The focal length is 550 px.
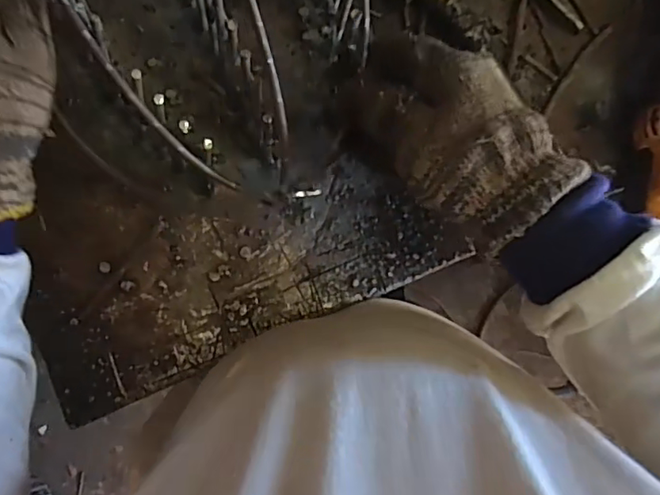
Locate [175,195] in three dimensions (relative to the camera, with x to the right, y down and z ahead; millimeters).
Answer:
(-114, -38, 387)

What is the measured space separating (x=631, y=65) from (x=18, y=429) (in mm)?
490

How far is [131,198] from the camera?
377mm

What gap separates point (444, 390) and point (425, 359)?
2.9 centimetres

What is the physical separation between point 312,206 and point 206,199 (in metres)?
0.08

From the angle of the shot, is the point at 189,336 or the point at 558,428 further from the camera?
the point at 189,336

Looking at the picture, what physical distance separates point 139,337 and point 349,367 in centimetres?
16.4

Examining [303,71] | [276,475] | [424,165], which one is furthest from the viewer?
[303,71]

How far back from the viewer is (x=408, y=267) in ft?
1.35

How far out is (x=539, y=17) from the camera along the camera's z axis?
1.434ft

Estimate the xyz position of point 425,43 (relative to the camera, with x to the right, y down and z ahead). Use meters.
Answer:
(0.052, -0.115, 0.312)

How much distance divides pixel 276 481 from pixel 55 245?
0.24m

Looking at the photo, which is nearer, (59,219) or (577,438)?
(577,438)

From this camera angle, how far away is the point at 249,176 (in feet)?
1.30

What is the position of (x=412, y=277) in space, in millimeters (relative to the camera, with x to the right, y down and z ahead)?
(56, 20, 412)

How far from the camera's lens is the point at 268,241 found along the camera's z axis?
39.6cm

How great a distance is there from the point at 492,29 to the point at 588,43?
7.1cm

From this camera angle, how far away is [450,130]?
28.7 centimetres

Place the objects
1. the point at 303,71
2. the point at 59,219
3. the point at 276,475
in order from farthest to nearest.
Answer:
the point at 303,71 → the point at 59,219 → the point at 276,475

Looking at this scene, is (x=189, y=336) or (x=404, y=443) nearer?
(x=404, y=443)

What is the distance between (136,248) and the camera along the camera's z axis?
376 mm

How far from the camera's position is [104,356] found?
36.8 cm

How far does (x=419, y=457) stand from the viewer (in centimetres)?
24.4
